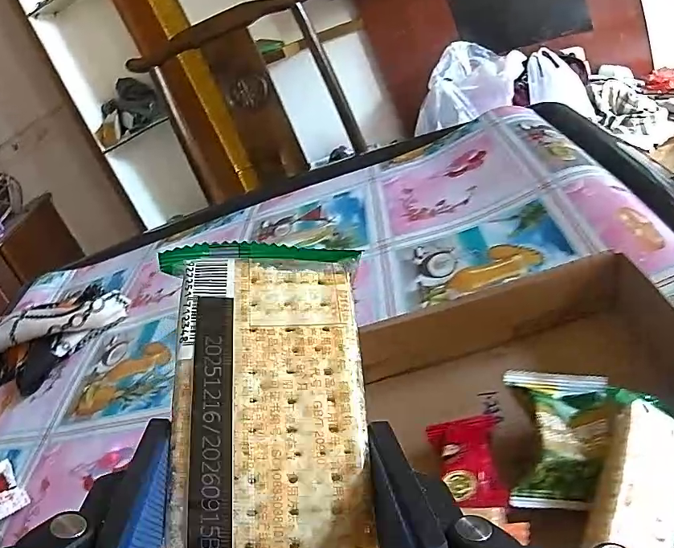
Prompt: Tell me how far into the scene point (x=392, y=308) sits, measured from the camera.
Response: Around 34.8cm

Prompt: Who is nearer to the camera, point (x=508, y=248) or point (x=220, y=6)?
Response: Point (x=508, y=248)

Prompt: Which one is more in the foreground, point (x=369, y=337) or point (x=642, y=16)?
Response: Point (x=369, y=337)

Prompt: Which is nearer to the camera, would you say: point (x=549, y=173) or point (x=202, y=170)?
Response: Point (x=549, y=173)

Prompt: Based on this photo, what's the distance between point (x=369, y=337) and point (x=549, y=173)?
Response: Around 24.0cm

